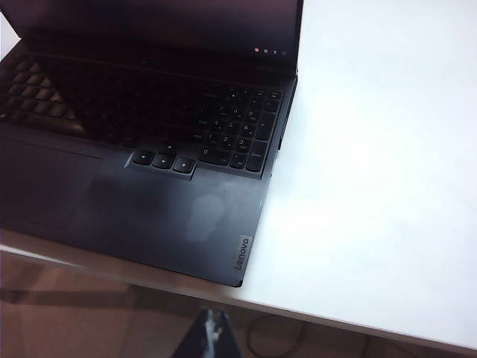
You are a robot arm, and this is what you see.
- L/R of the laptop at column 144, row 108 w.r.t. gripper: left
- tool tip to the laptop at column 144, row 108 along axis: 11.0 in
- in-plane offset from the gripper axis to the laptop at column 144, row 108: left 3.9 in / down 1.7 in
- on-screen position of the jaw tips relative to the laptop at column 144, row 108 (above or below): below
